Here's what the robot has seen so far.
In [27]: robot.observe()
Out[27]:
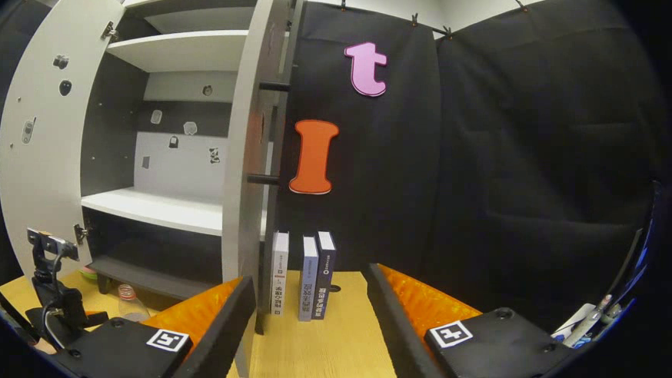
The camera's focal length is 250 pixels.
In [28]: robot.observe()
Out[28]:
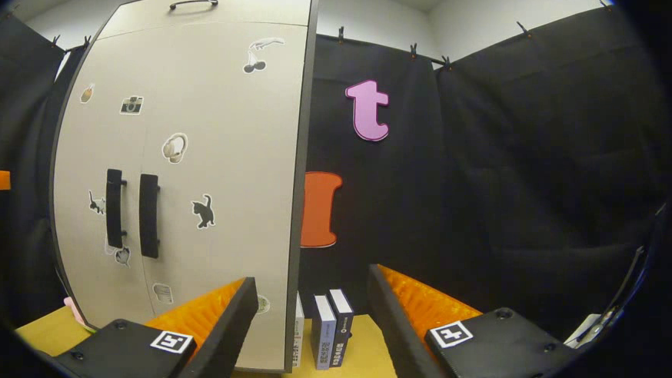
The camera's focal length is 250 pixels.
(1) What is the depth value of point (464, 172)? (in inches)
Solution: Maybe 39.1 inches.
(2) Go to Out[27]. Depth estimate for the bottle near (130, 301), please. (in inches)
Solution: The bottle near (130, 301) sits about 10.7 inches away.
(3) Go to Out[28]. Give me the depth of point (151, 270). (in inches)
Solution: Looks like 12.8 inches.
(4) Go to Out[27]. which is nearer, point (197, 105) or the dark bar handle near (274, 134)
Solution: That would be the dark bar handle near (274, 134).
